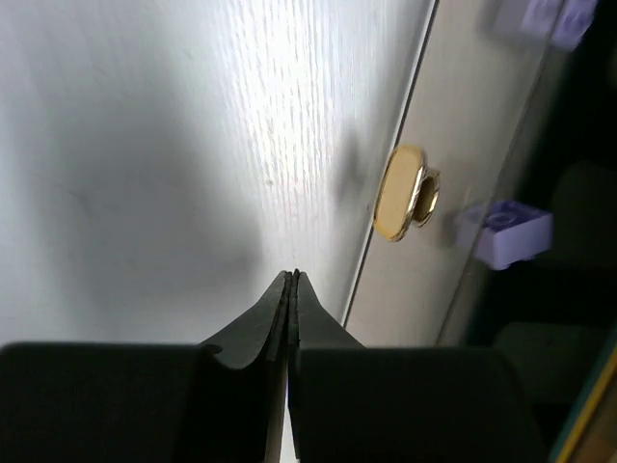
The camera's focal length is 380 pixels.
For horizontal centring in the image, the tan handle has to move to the left.
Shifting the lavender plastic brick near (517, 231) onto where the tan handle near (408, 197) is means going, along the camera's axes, 7 centimetres to the left, 1 centimetre up and 5 centimetres back.
